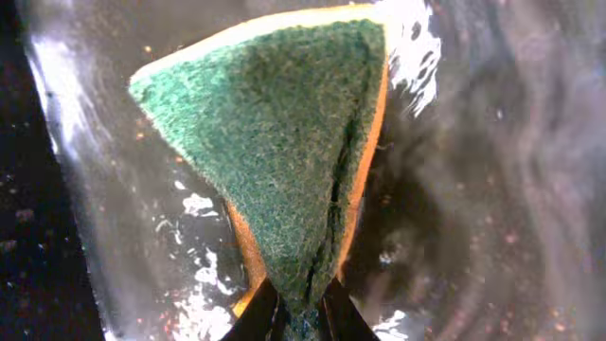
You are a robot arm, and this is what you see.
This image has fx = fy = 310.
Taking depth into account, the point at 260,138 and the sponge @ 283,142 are 0.6 centimeters apart.
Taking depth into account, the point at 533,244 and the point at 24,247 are 14.7 centimeters apart.
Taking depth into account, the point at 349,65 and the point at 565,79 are 5.6 centimeters apart.
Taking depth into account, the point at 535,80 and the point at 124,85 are 11.4 centimeters apart.
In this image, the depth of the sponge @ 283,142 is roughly 8.2 centimeters.
